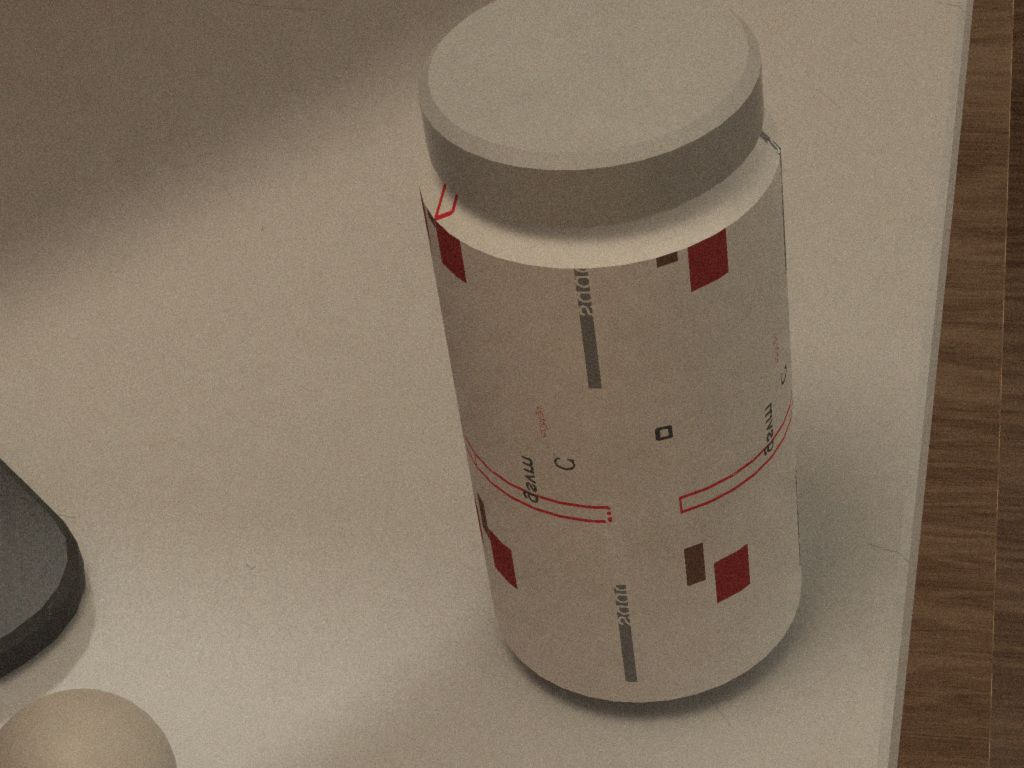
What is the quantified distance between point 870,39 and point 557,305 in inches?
10.69

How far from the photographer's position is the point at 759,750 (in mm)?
432

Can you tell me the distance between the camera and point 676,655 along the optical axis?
0.43 meters

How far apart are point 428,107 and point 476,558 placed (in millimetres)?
135

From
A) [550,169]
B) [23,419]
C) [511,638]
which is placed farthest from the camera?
[23,419]

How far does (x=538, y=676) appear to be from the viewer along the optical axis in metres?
0.45

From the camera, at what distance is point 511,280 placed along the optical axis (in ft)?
1.23

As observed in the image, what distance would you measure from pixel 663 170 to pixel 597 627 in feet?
0.34

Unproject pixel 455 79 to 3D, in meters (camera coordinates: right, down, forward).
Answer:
(-0.010, -0.051, 0.379)

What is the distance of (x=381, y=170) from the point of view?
1.956 ft

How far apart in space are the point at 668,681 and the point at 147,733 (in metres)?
0.10

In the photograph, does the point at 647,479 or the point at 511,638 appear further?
the point at 511,638

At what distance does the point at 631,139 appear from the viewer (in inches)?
14.13

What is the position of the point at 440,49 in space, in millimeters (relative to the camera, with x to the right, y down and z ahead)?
(-12, -58, 386)

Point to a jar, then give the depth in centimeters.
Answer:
(618, 335), 37.7 centimeters

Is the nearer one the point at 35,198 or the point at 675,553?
the point at 675,553

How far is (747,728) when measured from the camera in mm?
437

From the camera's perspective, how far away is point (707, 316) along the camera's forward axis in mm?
380
